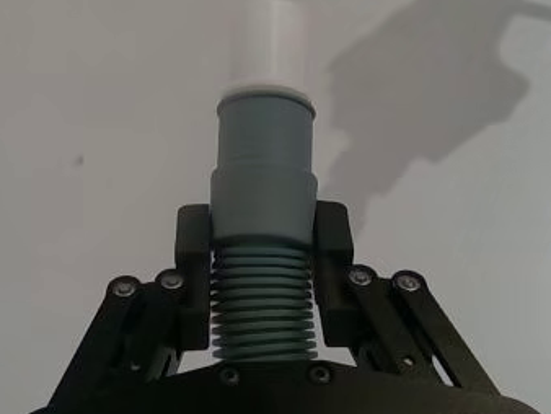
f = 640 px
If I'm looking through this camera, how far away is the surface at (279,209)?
Roughly 0.161 m from the viewpoint.

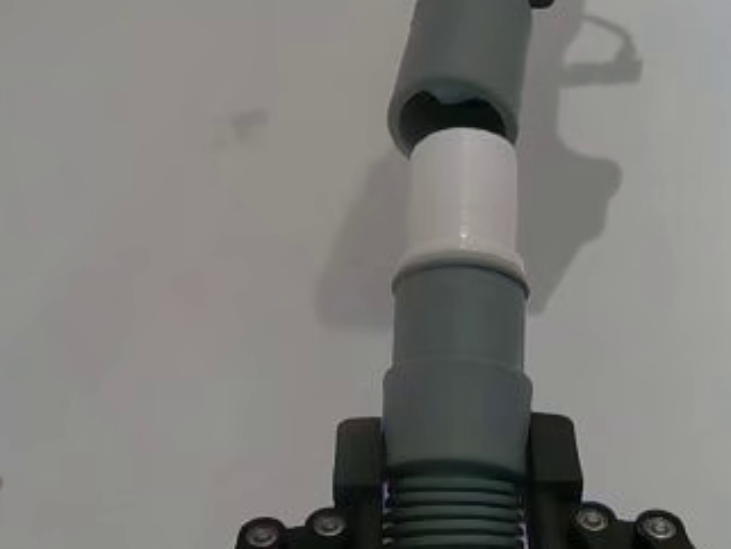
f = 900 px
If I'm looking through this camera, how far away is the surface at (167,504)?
Roughly 0.305 m from the viewpoint.

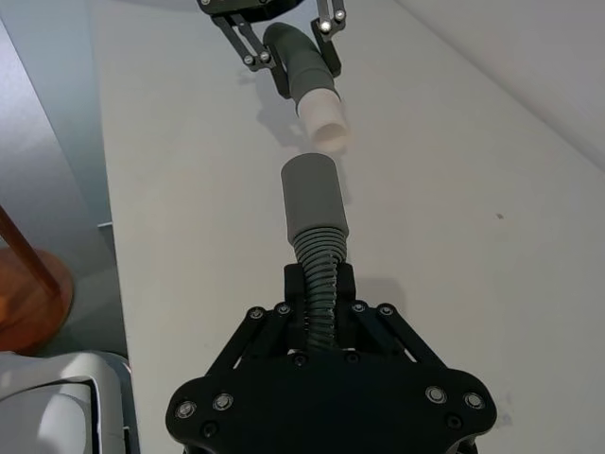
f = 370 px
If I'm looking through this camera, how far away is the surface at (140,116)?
Roughly 0.354 m from the viewpoint.

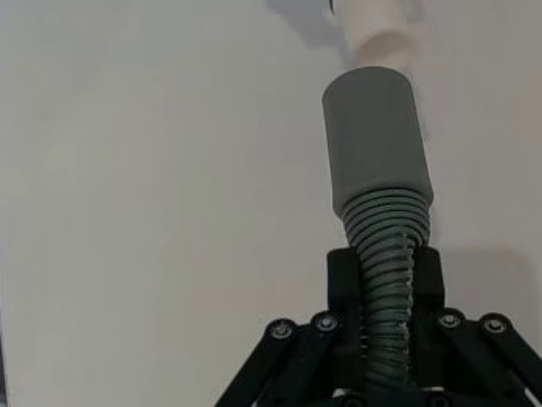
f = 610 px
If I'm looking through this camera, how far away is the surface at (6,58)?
Roughly 0.333 m from the viewpoint.

